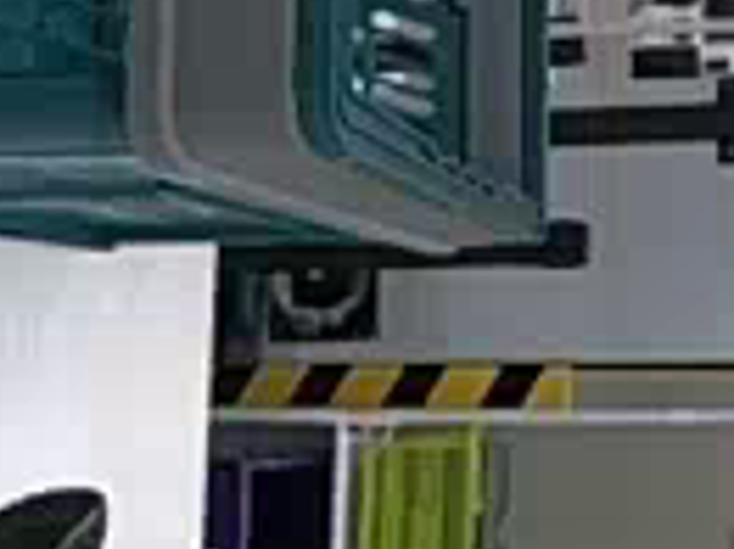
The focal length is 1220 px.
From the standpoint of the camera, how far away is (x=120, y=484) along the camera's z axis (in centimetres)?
71.3

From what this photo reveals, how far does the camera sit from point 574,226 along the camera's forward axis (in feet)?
5.974

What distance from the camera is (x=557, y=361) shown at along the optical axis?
2.291 metres

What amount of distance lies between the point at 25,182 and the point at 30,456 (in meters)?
0.207

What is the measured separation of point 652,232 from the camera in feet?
7.407

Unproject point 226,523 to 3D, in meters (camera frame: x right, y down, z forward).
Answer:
(-0.211, 0.394, 2.034)

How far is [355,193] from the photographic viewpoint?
41.2 cm

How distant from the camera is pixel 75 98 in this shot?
0.348 metres

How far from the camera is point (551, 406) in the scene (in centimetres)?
226.1

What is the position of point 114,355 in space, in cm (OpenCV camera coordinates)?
(-13.4, 4.3, 70.8)

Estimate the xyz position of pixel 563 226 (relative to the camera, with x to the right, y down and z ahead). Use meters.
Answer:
(0.301, -0.072, 1.825)

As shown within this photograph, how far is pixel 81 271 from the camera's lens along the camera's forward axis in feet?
2.214

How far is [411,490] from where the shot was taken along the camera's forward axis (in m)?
1.993
